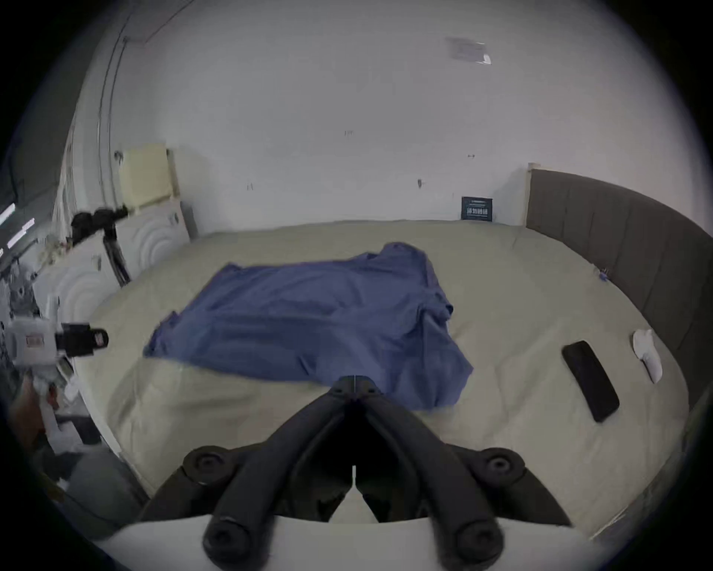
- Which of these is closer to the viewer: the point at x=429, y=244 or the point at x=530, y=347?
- The point at x=530, y=347
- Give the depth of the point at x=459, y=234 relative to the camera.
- 73.7 cm
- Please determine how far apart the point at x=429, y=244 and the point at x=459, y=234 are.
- 18.0 cm
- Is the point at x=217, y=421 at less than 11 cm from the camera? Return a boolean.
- False
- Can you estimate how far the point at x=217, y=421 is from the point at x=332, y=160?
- 113.4 cm
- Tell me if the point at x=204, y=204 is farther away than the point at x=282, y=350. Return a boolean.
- True
